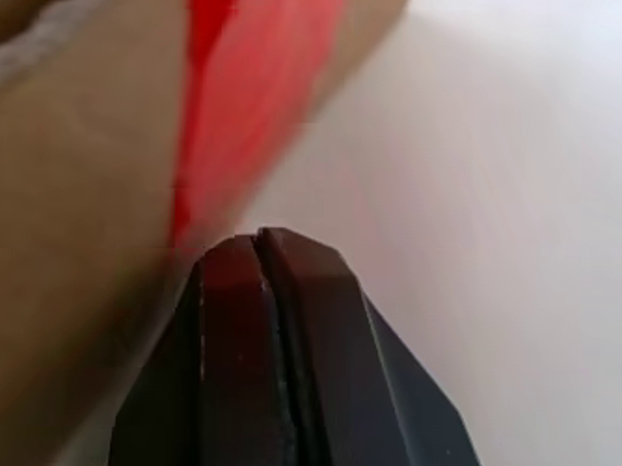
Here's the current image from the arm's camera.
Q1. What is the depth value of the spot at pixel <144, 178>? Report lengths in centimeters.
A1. 7.2cm.

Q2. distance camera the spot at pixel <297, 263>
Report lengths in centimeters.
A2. 7.4cm.

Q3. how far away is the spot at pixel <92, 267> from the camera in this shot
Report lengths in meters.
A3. 0.070m.

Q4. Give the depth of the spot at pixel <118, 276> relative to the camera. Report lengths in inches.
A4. 2.9in.

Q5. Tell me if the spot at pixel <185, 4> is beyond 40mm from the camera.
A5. Yep.

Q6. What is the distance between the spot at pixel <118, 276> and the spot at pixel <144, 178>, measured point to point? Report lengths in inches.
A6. 0.4in.

